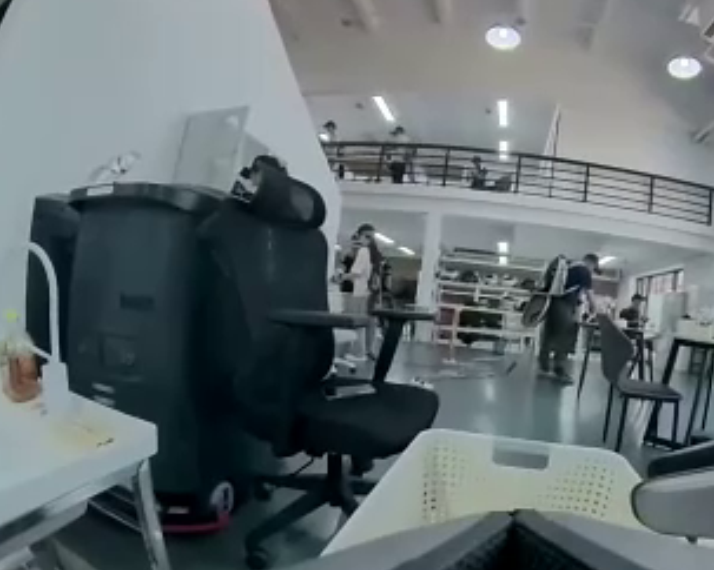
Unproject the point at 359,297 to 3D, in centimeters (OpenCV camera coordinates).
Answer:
(2.2, 14.8, 424.4)

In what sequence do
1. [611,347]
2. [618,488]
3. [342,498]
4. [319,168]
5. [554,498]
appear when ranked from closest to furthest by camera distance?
[618,488] → [554,498] → [342,498] → [611,347] → [319,168]

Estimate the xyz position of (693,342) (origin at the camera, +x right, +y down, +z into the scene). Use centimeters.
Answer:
(173.6, 27.1, 128.6)

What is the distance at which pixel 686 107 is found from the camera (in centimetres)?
420.7

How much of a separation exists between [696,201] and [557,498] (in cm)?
688.6

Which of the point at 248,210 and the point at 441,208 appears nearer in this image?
the point at 248,210

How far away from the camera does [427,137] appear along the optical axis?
7.28 m

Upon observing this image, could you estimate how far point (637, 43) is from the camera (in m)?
4.14

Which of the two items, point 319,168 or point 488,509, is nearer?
point 488,509

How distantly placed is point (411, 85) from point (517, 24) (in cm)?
217.9

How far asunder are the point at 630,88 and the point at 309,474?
7230 mm

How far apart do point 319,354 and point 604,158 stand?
6150mm

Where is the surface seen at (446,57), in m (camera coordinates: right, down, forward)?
(1.335, -4.252, 6.058)

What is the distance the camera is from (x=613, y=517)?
27.9cm

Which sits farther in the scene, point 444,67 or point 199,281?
point 444,67

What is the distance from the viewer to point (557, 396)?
2.75 m

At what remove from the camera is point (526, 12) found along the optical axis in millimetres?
4852

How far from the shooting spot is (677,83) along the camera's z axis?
4220mm

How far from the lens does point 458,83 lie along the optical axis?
6063mm

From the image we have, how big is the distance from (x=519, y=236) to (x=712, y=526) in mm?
6555

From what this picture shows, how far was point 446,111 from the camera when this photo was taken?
268.22 inches

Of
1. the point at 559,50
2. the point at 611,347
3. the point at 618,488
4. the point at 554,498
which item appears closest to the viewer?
the point at 618,488

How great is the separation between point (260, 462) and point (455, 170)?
6183mm
